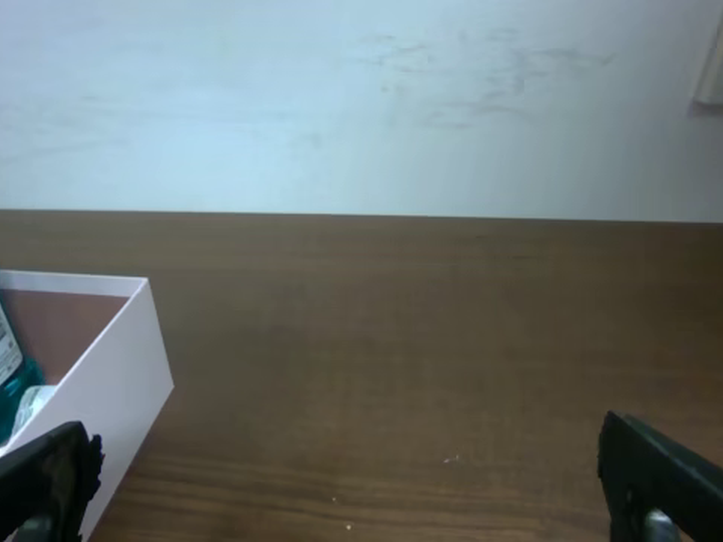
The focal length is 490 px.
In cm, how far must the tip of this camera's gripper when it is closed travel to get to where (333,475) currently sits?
21.5

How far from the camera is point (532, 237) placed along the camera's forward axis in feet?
1.91

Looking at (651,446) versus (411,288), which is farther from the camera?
(411,288)

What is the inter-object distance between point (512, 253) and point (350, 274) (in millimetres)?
184

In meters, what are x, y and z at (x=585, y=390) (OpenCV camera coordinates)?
(0.160, 0.086, 0.361)

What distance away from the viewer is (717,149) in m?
0.58

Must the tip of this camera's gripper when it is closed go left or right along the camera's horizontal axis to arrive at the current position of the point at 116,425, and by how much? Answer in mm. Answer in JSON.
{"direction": "left", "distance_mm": 134}

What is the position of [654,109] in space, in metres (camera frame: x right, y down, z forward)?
(0.322, -0.179, 0.558)

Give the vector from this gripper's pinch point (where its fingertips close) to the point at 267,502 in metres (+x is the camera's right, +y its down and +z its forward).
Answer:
(-0.047, 0.097, 0.179)

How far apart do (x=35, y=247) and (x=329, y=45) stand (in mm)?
408

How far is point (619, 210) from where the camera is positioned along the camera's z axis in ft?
2.03

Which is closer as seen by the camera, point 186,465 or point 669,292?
point 186,465

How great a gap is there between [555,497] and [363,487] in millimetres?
108

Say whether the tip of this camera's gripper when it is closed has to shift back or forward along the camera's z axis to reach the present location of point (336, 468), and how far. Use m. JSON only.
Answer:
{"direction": "forward", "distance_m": 0.200}

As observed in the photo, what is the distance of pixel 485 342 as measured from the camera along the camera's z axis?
40.8 centimetres

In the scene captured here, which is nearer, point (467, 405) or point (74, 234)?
point (467, 405)

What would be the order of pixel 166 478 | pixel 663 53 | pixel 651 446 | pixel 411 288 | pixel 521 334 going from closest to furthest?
1. pixel 651 446
2. pixel 166 478
3. pixel 521 334
4. pixel 411 288
5. pixel 663 53

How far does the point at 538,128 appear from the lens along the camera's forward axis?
0.57 meters

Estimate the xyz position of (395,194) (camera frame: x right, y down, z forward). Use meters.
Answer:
(0.042, -0.095, 0.619)

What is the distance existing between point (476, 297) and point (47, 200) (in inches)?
22.57

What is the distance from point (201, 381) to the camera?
14.03 inches

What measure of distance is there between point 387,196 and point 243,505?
0.43 meters

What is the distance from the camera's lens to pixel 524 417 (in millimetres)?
336

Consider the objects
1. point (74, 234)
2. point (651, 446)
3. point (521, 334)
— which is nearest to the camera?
point (651, 446)

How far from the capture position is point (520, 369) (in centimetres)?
37.9

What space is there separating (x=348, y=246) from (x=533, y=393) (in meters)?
0.27

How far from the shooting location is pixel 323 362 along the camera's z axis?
38.1 cm
